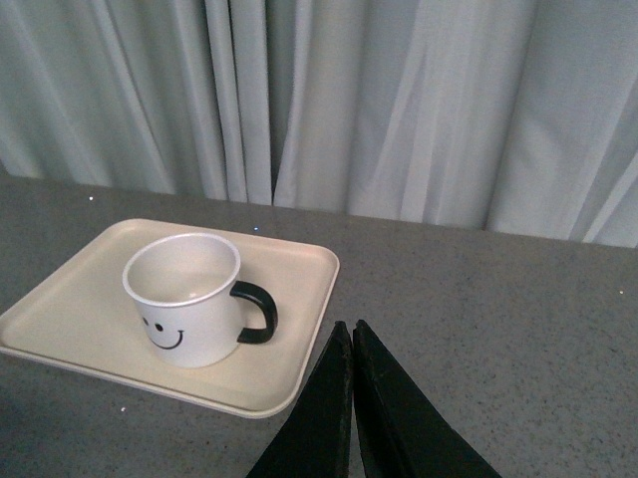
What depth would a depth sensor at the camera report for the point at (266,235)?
Depth: 52.9 cm.
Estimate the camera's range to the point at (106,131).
60.5 cm.
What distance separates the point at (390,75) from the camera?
About 42.0 cm from the camera.
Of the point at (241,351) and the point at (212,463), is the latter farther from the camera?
no
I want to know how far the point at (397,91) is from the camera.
42.4 cm or so.
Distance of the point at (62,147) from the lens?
I'd estimate 61.9 cm.
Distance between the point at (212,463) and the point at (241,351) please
About 10.2 cm.
